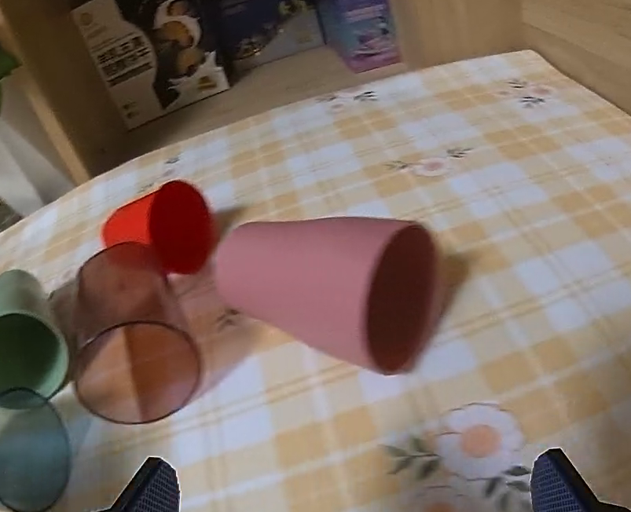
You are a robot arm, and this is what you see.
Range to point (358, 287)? 0.190 metres
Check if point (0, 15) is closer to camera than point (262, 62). yes
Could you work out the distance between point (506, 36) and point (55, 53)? 0.532 metres
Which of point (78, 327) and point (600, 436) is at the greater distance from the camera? point (78, 327)
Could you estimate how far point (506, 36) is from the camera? 0.504 metres
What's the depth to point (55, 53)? 0.496 metres
